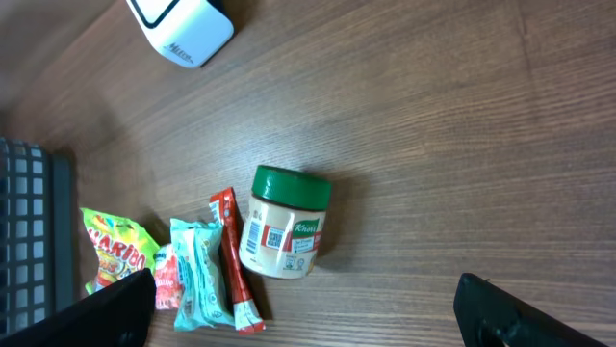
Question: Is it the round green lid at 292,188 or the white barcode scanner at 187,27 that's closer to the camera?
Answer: the round green lid

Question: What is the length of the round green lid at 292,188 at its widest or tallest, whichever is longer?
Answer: about 2.4 in

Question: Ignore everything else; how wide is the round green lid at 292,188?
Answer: about 1.0 in

